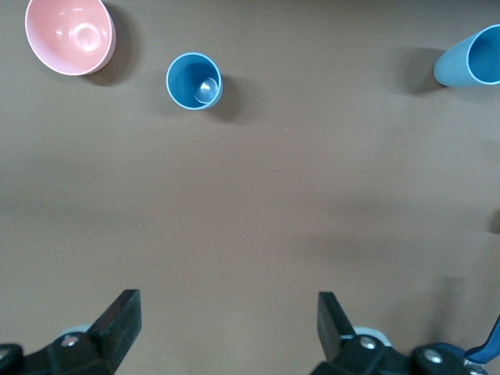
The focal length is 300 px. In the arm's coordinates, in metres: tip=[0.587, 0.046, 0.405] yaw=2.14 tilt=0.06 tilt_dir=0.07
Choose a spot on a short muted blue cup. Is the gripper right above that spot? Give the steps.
Short muted blue cup: pixel (193, 74)
Where the gripper would land: (250, 183)
Offset right in the picture ~ -0.093 m
Offset up in the picture ~ 0.189 m
Picture right, in the arm's axes = (cos(yaw), sin(yaw)) = (cos(2.14), sin(2.14)) = (-0.539, 0.842)
Picture up, in the arm's axes = (-sin(yaw), cos(yaw)) = (-0.842, -0.539)
Move = offset right * picture right + offset up * picture up = -0.093 * (-0.539, 0.842) + 0.189 * (-0.842, -0.539) = (-0.109, -0.180) m
Target = tip + move = (0.587, 0.046) + (-0.109, -0.180) = (0.478, -0.134) m
Length of the move = sqrt((-0.109)**2 + (-0.180)**2) = 0.210 m
Lined up (within 0.02 m)? 0.210 >= 0.02, so no
